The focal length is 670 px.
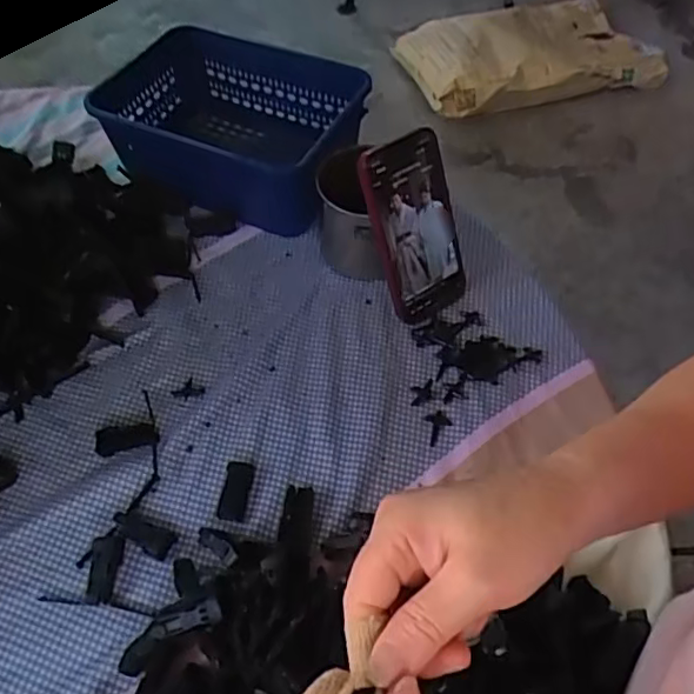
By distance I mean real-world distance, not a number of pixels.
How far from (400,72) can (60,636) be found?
7.014 ft

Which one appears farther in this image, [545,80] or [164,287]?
[545,80]

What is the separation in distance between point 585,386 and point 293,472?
0.851 feet

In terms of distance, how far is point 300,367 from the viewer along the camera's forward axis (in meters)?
0.593

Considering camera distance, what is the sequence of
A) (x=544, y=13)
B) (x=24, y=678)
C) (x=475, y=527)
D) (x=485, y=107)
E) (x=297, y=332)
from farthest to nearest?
(x=544, y=13) → (x=485, y=107) → (x=297, y=332) → (x=24, y=678) → (x=475, y=527)

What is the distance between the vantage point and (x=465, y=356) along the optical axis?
590 millimetres

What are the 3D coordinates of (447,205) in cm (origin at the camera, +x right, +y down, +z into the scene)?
(9.0, -12.7, 59.5)

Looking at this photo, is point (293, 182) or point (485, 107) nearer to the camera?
point (293, 182)

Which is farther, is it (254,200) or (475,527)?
(254,200)

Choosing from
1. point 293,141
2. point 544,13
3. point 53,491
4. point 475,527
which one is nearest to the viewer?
point 475,527

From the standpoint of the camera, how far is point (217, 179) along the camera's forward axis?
647 millimetres

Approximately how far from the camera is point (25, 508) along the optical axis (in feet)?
1.687

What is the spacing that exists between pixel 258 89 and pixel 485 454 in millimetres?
500

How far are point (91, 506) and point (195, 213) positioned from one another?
1.058ft

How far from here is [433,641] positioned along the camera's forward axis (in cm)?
24.5

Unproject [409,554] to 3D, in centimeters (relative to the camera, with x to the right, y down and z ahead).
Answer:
(2.5, 8.1, 26.1)

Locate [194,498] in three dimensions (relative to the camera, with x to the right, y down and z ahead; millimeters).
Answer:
(-119, 118, 520)

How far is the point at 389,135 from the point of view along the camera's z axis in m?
2.387

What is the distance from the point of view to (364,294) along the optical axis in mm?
638

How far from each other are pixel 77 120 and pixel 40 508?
504 mm

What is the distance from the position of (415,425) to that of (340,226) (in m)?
0.190

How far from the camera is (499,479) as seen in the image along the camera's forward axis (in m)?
0.269

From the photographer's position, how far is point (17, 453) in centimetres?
54.3
